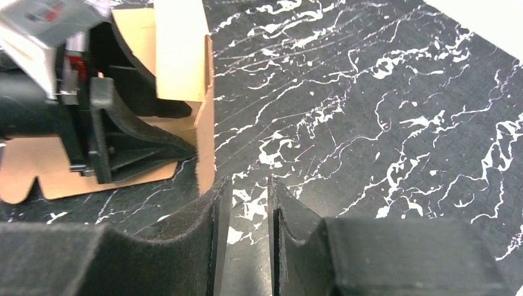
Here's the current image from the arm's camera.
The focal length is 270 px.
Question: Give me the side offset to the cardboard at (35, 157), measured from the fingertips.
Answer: The lateral shift required before the jaws line up with the cardboard at (35, 157) is 8.0 in left.

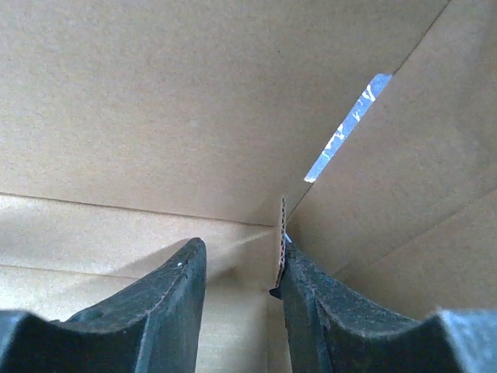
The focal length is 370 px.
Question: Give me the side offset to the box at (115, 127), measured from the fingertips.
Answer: The lateral shift required before the jaws line up with the box at (115, 127) is 1.4 in left.

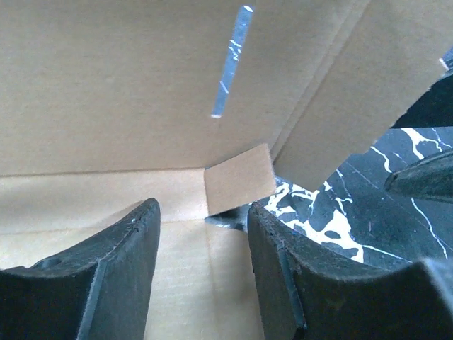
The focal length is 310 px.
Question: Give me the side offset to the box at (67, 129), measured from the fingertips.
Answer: The lateral shift required before the jaws line up with the box at (67, 129) is 2.0 in left.

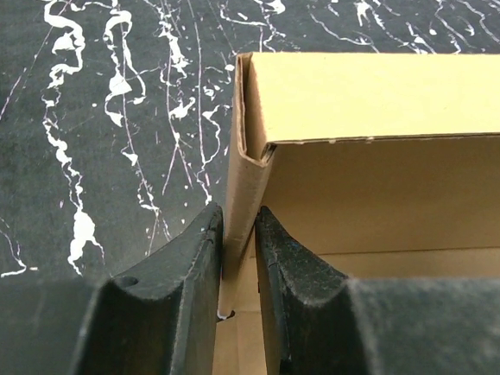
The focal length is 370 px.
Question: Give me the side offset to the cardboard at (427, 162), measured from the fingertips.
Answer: The lateral shift required before the jaws line up with the cardboard at (427, 162) is 2.7 in right.

